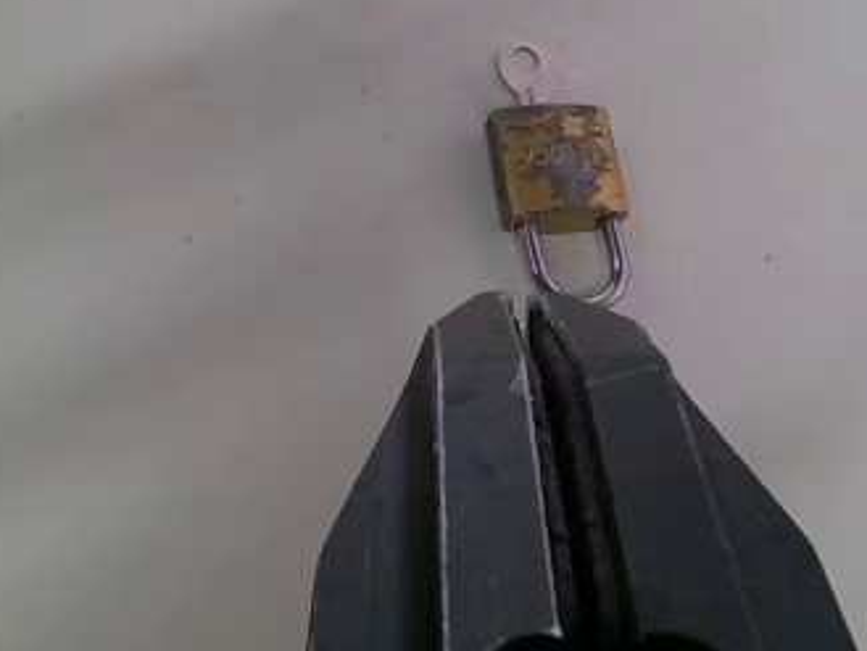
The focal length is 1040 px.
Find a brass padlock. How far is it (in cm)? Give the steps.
Position in the image: (559, 183)
Edges: (495, 189), (617, 165)
Span in pixels = √((617 - 495)² + (189 - 165)²) = 124 px
Physical span ≈ 2.1 cm
Depth = focal length · physical span / span in pixels = 1040 · 2.1 / 124 = 17.6 cm
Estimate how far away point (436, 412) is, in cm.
7.2
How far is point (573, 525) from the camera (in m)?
0.067
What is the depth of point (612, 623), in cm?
6.1
